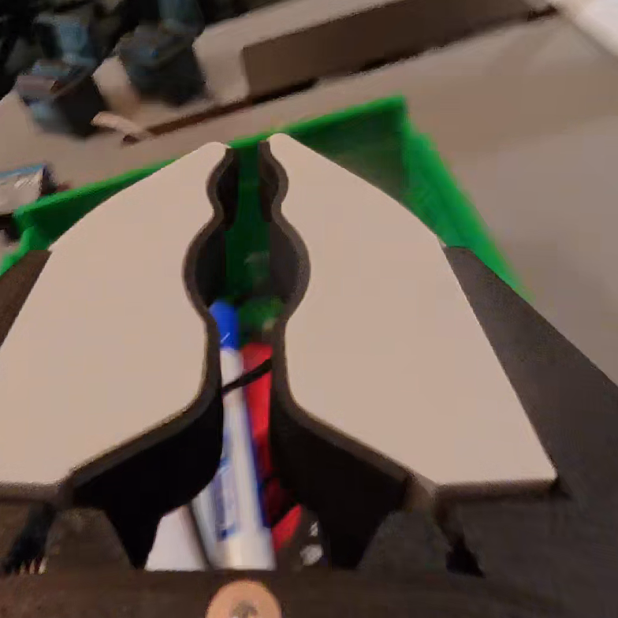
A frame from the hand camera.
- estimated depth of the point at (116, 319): 0.083m
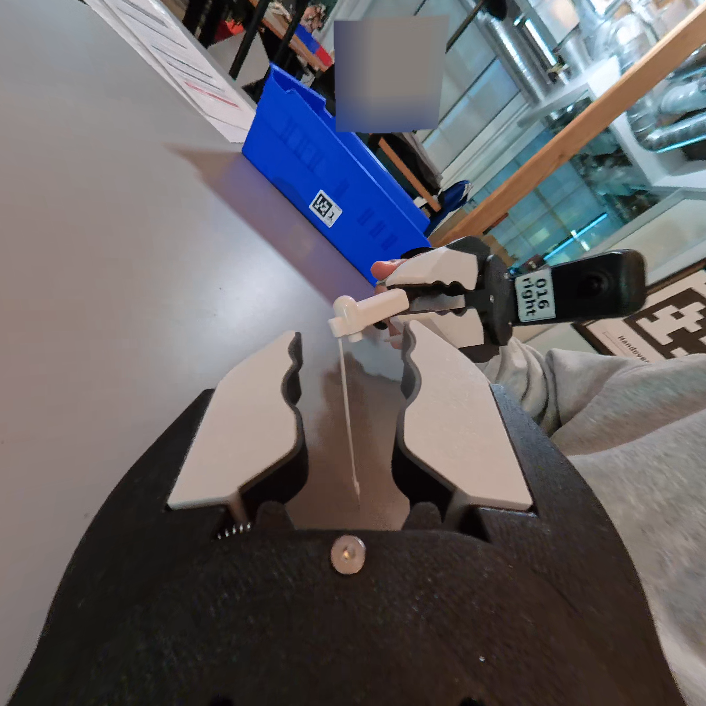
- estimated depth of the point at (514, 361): 0.372m
